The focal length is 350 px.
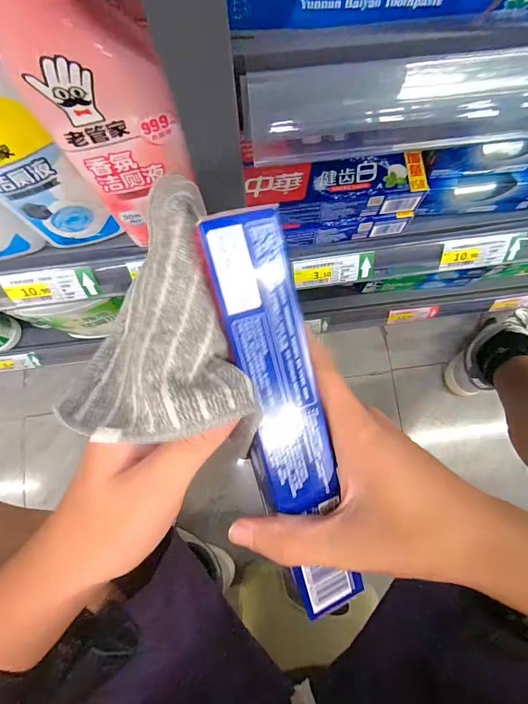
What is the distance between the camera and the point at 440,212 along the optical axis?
38.7 centimetres

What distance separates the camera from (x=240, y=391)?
0.153 meters

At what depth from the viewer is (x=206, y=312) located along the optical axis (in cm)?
15.9

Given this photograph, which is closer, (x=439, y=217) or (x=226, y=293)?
(x=226, y=293)

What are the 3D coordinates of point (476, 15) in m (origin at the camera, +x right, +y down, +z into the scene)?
(0.107, -0.170, 0.176)

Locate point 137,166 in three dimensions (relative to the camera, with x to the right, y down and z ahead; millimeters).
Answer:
(-86, -127, 239)

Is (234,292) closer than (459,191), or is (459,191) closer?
(234,292)

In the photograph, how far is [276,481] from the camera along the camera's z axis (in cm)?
18.1

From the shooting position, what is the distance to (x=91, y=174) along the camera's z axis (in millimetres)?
243

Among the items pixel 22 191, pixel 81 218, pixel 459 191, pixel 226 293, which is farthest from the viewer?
pixel 459 191

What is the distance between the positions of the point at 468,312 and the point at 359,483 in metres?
0.636

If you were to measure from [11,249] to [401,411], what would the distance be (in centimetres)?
69.2

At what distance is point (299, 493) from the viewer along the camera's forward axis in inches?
7.32

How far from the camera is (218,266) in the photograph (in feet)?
0.515

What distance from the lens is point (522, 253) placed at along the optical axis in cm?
57.1

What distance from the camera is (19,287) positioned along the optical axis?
352 millimetres

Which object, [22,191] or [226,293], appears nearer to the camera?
[226,293]

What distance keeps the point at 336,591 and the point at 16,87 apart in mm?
326

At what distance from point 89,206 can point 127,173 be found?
78 millimetres

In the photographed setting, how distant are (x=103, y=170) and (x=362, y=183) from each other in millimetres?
229

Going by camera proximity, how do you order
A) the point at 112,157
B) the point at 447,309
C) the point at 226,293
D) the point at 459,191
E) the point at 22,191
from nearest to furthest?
the point at 226,293
the point at 112,157
the point at 22,191
the point at 459,191
the point at 447,309

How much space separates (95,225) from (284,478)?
0.281m

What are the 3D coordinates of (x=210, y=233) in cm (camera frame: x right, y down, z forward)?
(-2.4, -5.2, 15.4)
